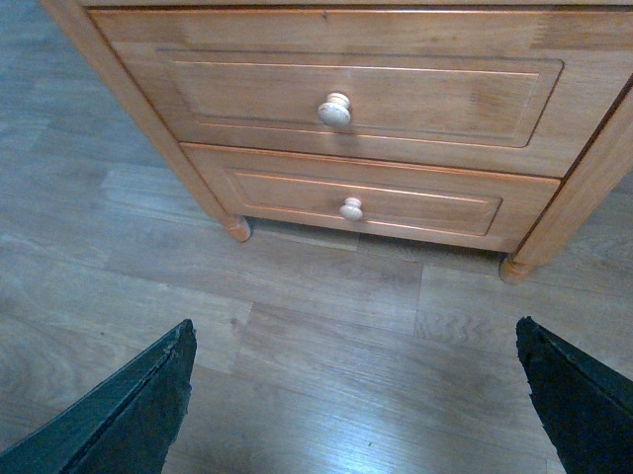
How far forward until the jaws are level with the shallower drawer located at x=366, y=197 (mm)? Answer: 312 millimeters
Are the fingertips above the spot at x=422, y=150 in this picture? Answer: No
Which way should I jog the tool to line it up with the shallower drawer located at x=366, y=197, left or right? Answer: Right
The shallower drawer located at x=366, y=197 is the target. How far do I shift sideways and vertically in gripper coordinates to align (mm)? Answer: 44 millimeters right and 100 millimeters down
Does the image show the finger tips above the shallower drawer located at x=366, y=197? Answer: No
